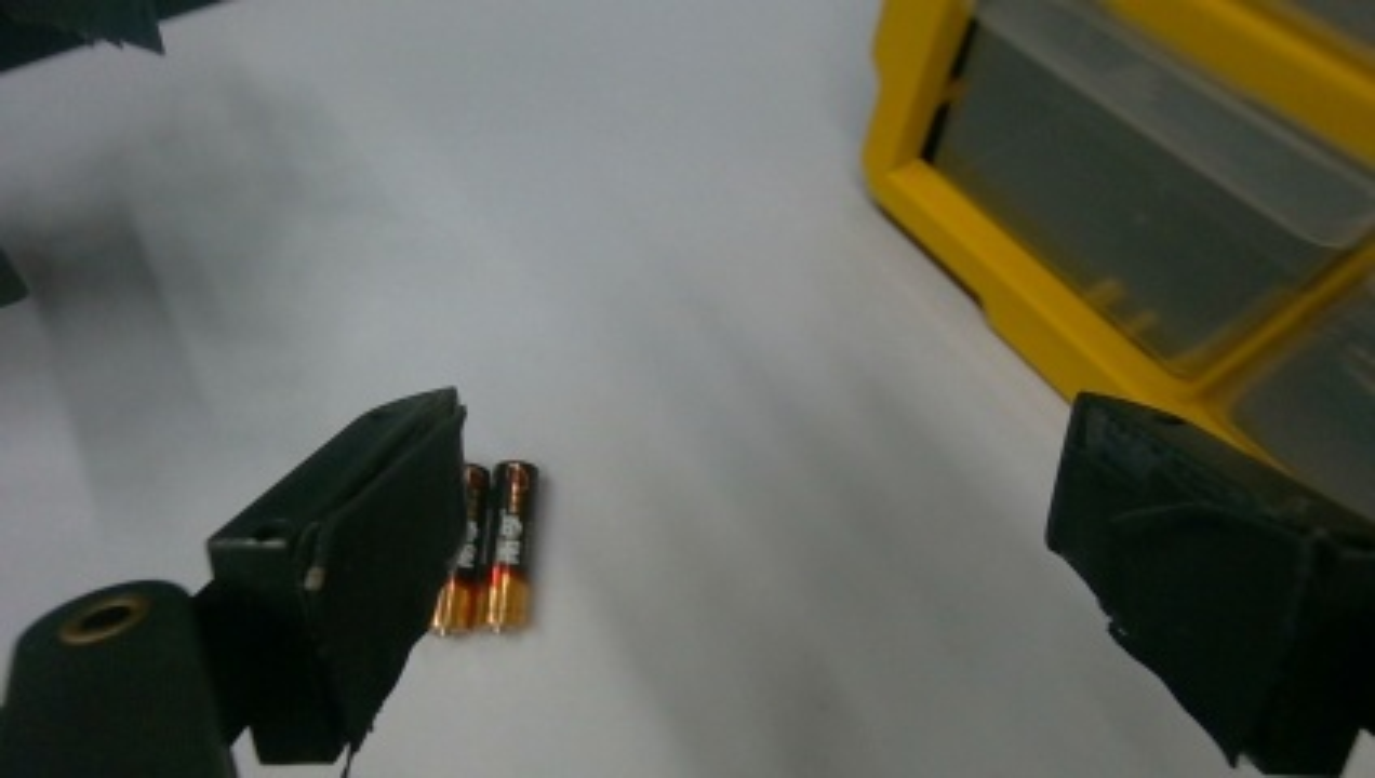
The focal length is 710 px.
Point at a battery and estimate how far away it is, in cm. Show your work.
Pixel: (507, 539)
Opposite edges: (503, 631), (513, 462)
Span in pixels = √((513 − 503)² + (631 − 462)²) = 169 px
Physical span ≈ 4.9 cm
Distance = focal length × physical span / span in pixels = 710 × 4.9 / 169 = 20.6 cm
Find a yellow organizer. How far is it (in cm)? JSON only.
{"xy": [1143, 215], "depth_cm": 19.8}
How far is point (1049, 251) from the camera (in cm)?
23.4
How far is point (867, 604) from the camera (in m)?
0.208
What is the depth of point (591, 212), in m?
0.285
